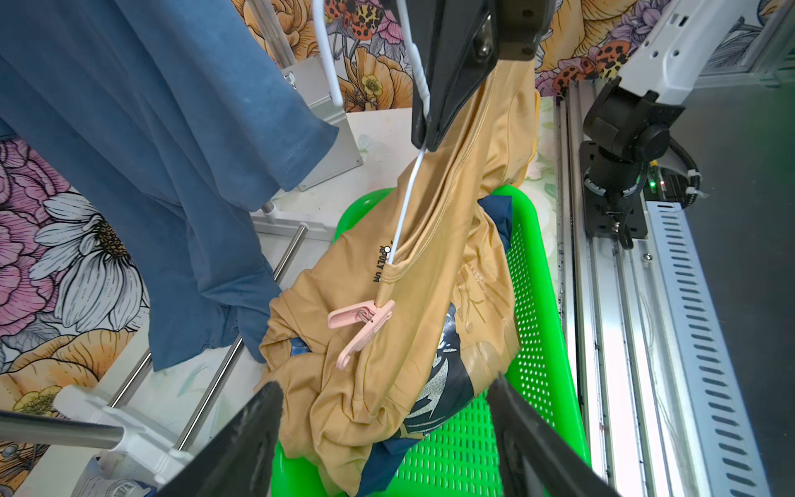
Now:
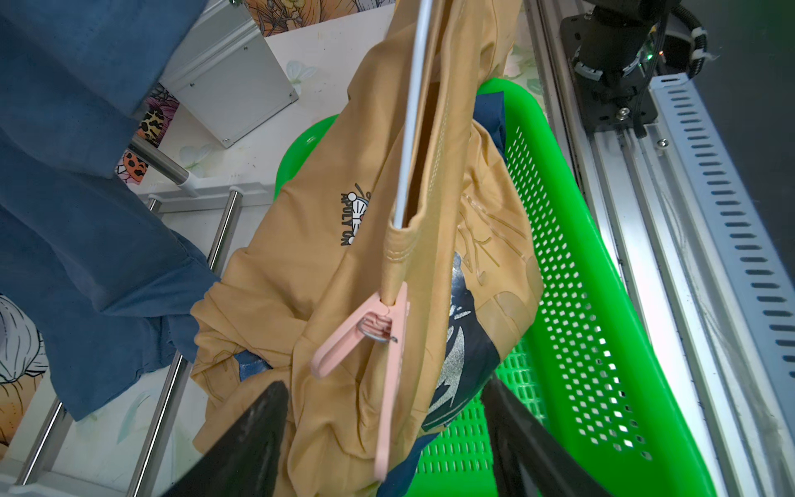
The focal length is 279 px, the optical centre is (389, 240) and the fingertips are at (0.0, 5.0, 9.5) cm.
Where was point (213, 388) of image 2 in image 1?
[271, 358]
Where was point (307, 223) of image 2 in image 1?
[353, 261]
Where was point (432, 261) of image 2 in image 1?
[425, 300]
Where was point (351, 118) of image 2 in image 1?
[396, 198]
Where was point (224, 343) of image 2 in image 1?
[285, 329]
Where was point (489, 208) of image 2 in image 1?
[486, 279]
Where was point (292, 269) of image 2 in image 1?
[338, 290]
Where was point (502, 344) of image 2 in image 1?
[476, 381]
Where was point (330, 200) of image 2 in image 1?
[372, 249]
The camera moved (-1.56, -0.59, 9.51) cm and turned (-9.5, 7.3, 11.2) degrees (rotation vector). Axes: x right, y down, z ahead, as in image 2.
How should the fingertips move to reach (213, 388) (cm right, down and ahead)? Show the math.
In image 1: (271, 358)
Lens distortion: small
Corrected for the turn = (271, 358) rotated by (9.5, -7.3, -11.2) degrees = (257, 335)
Parallax in y = 335 - 388 = -53 px
Pixels from centre = 335 - 240 = 95 px
Depth = (focal length * move down - pixels from centre * move ahead) / parallax = (279 * (-0.59) - 95 * 9.51) / (-53) = (-164.61 - 903.45) / (-53) = -1068.06 / (-53) = 20.2 cm
Right of the camera ~ -12.7 cm
Down from the camera ~ 10.1 cm
From the fingertips = (right, down, depth) - fingertips = (-12.7, 10.1, 20.2) - (0.0, 5.0, 9.5) = (-12.7, 5.1, 10.7) cm
Is that point where the fingertips would close? no
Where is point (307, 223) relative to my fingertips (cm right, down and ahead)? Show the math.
In image 1: (353, 261)
Lens distortion: small, but non-square pixels can throw off triangulation
Depth by eye ~ 24.0 cm
Right of the camera = (x - centre x) * depth / focal length = (307 - 389) * 24.0 / 279 = -7.1 cm
Down from the camera = (y - centre y) * depth / focal length = (223 - 240) * 24.0 / 279 = -1.5 cm
From the fingertips = (right, down, depth) - fingertips = (-7.1, -1.5, 24.0) - (0.0, 5.0, 9.5) = (-7.1, -6.5, 14.5) cm
Is that point where the fingertips would close? no
